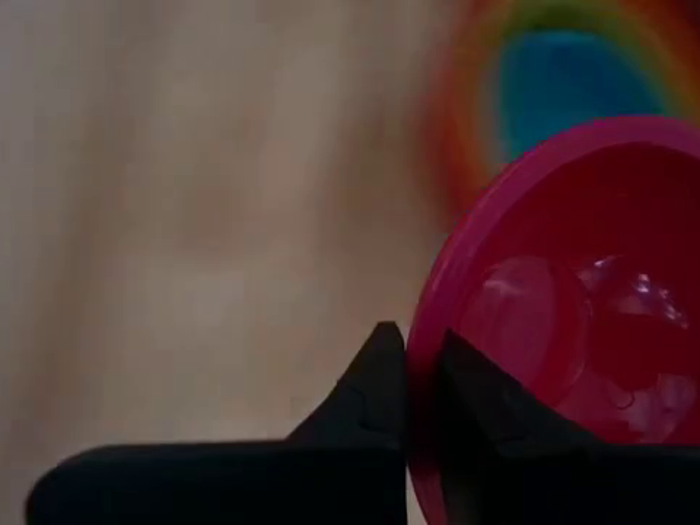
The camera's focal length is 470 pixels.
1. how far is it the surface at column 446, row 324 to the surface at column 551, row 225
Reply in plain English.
Looks like 5.7 cm.
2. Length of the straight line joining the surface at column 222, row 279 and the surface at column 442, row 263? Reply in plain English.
Roughly 19.0 cm in a straight line.
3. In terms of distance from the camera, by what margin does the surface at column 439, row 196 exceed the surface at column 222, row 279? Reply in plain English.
I'd say 5.9 cm.
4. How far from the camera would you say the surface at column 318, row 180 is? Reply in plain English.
The depth is 29.2 cm.
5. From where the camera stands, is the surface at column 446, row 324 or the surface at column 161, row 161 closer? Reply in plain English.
The surface at column 446, row 324 is nearer the lens.
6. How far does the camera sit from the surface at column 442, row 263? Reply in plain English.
9.3 cm.
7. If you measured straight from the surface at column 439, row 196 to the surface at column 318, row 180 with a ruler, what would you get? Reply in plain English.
They're about 8.6 cm apart.
